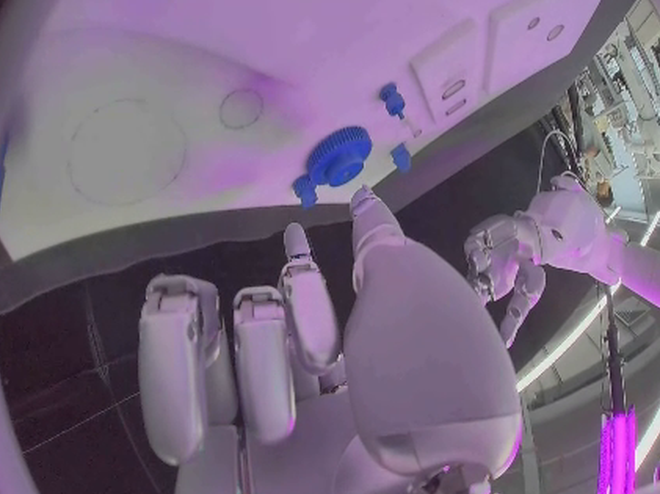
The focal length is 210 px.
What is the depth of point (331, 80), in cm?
10.2
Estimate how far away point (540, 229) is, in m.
0.21
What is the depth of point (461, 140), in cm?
32.2
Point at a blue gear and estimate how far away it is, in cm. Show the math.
Pixel: (339, 157)
Endpoints: (311, 177), (369, 138)
Size in pixels = √((369 − 311)² + (177 − 138)²) = 70 px
Physical size ≈ 5.6 cm
Depth = focal length × physical size ÷ size in pixels = 210 × 5.6 ÷ 70 = 16.8 cm
